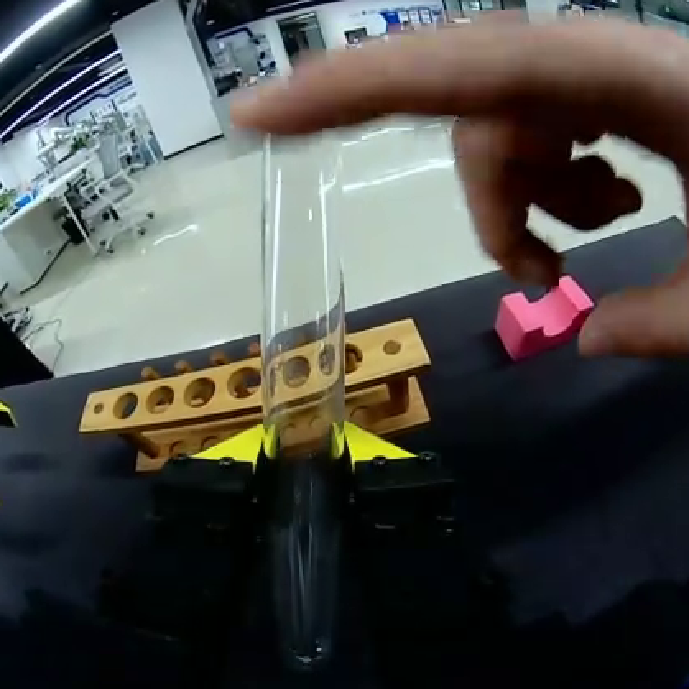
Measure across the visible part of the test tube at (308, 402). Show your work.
True span ≈ 2.5 cm
Endpoints: (263, 402), (344, 402)
Apparent span = 344 − 263 = 81 px
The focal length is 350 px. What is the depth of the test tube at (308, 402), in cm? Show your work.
Distance = focal length × true span ÷ apparent span = 350 × 2.5 ÷ 81 = 10.8 cm
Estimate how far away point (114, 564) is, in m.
0.18
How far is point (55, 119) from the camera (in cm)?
426.9
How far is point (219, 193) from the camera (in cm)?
284.8
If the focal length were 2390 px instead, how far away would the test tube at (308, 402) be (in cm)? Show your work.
Distance = focal length × true span ÷ apparent span = 2390 × 2.5 ÷ 81 = 73.8 cm
